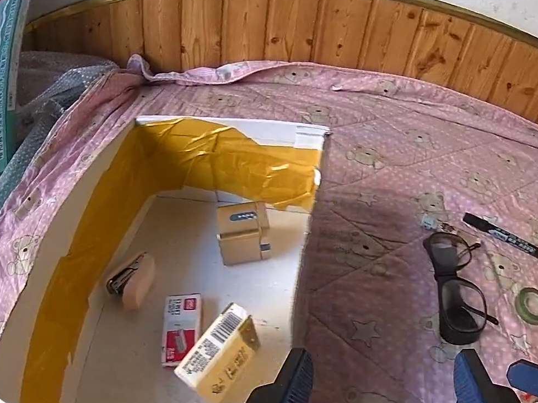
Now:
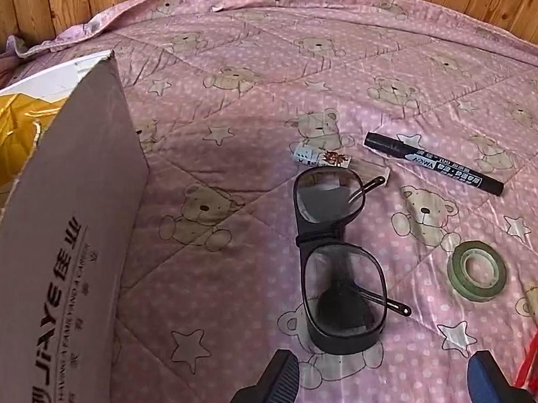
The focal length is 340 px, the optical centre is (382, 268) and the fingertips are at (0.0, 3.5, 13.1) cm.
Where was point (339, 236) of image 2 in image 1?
[458, 275]
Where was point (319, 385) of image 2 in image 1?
[445, 361]
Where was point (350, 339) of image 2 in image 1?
[468, 334]
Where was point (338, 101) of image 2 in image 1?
[444, 187]
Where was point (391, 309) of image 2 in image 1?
[488, 320]
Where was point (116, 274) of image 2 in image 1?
[308, 280]
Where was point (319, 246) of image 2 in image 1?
[448, 280]
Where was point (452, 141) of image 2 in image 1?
[516, 222]
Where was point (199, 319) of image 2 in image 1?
[372, 315]
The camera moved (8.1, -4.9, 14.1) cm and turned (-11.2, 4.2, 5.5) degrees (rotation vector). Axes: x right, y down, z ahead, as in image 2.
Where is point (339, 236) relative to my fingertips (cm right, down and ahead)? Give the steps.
Same point in image 1: (458, 275)
Lens distortion: small
With the camera's turn undone = (458, 275) rotated by (11.2, -4.2, -5.5) degrees = (430, 202)
Shift in x = 430 − 339 = 91 px
Pixels from centre = 430 − 382 = 48 px
Depth = (focal length × move right − pixels from centre × move ahead) ÷ shift = (340 × 8.1 − 48 × 14.1) ÷ 91 = (2754 − 676.8) ÷ 91 = 2077.2 ÷ 91 = 22.8 cm
Right of the camera = (x − centre x) × depth ÷ focal length = (339 − 382) × 22.8 ÷ 340 = -2.9 cm
Down from the camera = (y − centre y) × depth ÷ focal length = (236 − 268) × 22.8 ÷ 340 = -2.1 cm
From the fingertips = (right, down, depth) − fingertips = (-2.9, -2.1, 22.8) − (0.0, 3.5, 13.1) = (-2.9, -5.6, 9.7) cm
Would closing now pinch that exact spot? no
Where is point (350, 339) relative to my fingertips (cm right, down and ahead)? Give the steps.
Same point in image 1: (468, 334)
Lens distortion: small
With the camera's turn undone = (468, 334) rotated by (11.2, -4.2, -5.5) degrees = (443, 259)
Shift in x = 443 − 350 = 93 px
Pixels from centre = 443 − 382 = 61 px
Depth = (focal length × move right − pixels from centre × move ahead) ÷ shift = (340 × 8.1 − 61 × 14.1) ÷ 93 = (2754 − 860.1) ÷ 93 = 1893.9 ÷ 93 = 20.4 cm
Right of the camera = (x − centre x) × depth ÷ focal length = (350 − 382) × 20.4 ÷ 340 = -1.9 cm
Down from the camera = (y − centre y) × depth ÷ focal length = (339 − 268) × 20.4 ÷ 340 = 4.3 cm
From the fingertips = (right, down, depth) − fingertips = (-1.9, 4.3, 20.4) − (0.0, 3.5, 13.1) = (-1.9, 0.8, 7.3) cm
Would closing now pinch that exact spot? no
